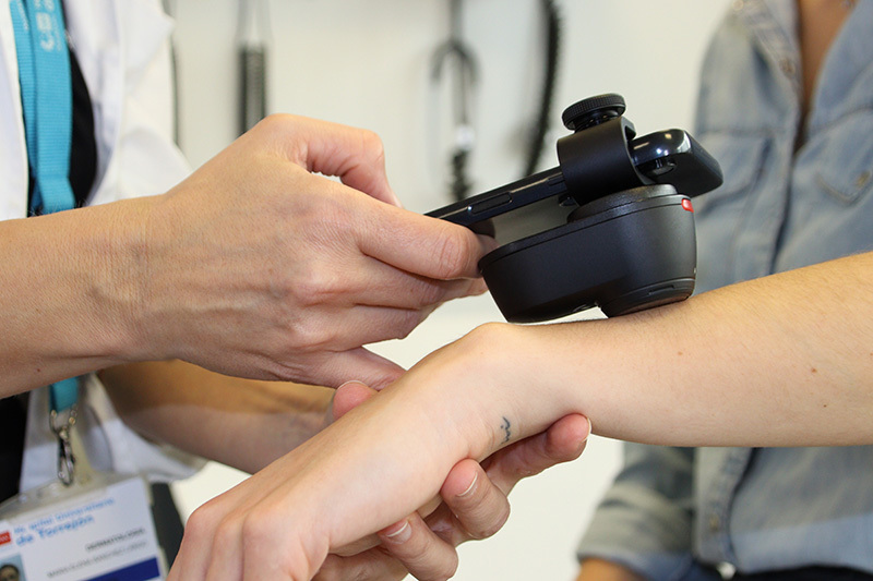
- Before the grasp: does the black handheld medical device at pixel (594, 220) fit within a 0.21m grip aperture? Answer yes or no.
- yes
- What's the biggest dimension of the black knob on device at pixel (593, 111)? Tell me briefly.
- Estimated 0.027m.
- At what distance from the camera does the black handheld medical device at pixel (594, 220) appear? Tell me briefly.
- It's roughly 0.396m from the lens.
